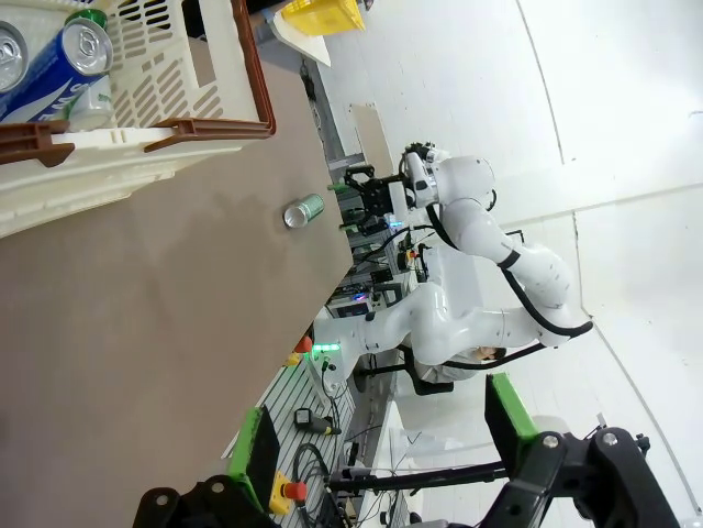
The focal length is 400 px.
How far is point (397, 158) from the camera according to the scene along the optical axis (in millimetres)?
4546

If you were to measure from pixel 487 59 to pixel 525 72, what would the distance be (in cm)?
44.8

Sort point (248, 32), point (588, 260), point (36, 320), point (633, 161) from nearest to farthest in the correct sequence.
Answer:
point (36, 320), point (248, 32), point (633, 161), point (588, 260)

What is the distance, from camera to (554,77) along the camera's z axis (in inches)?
141.89

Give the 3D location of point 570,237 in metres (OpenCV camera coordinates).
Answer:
(2.534, -0.389, 4.149)

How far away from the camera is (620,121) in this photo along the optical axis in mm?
3494

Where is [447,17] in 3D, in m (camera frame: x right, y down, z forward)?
(1.063, -2.846, 3.755)

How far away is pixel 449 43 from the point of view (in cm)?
386.7

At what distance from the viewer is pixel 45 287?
0.28 metres

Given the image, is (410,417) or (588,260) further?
(588,260)

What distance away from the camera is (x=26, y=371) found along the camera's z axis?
24.6cm

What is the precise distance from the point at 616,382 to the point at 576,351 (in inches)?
27.83

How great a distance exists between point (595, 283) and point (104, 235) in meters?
4.99

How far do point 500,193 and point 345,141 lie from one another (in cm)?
194.3

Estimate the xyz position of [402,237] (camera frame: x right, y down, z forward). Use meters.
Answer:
(0.370, -0.250, 2.947)

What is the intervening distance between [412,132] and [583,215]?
2219mm

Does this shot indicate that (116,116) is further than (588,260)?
No

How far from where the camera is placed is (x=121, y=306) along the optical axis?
0.37 meters

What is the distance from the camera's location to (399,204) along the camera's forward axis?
731 millimetres

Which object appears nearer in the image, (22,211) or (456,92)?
(22,211)

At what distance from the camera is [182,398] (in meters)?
0.43

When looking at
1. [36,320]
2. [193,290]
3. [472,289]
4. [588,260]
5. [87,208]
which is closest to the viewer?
[36,320]

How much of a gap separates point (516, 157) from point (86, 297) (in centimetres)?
449.4
